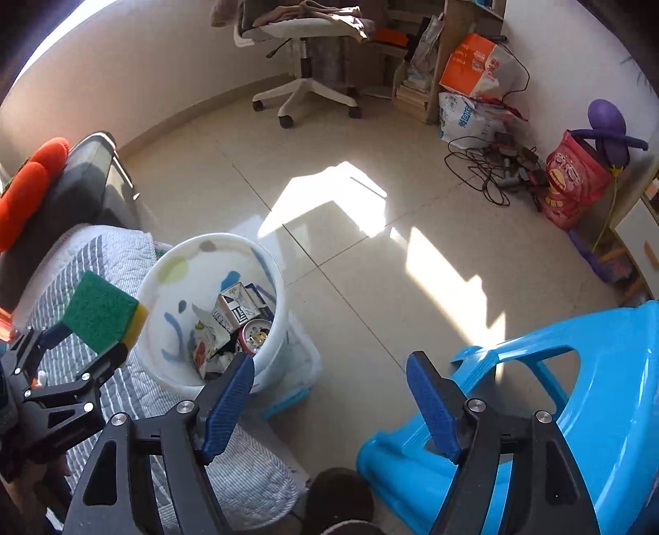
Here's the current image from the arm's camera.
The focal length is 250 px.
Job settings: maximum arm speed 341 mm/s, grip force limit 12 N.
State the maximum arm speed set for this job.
341 mm/s
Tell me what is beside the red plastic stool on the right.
The stool is blue, not red; a black gripper jaw is in front of it.
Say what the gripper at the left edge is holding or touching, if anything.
A green and yellow sponge
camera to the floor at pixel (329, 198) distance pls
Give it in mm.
Approximately 737 mm
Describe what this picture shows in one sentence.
A wide-angle view of a sunlit room with a tiled floor, showing black gripper jaws, a white bin with some items in it, a blue plastic stool, a green and yellow sponge, and a white swivel chair base near the wall.
